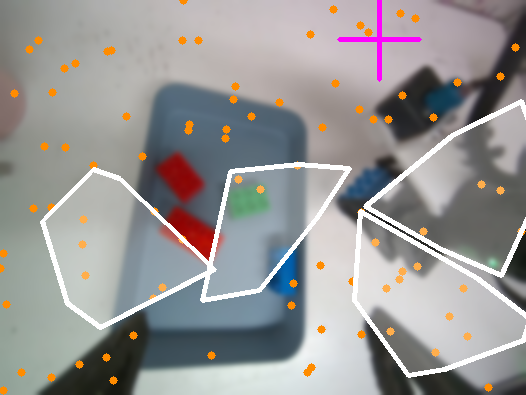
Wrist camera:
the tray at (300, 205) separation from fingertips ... 7.8 in
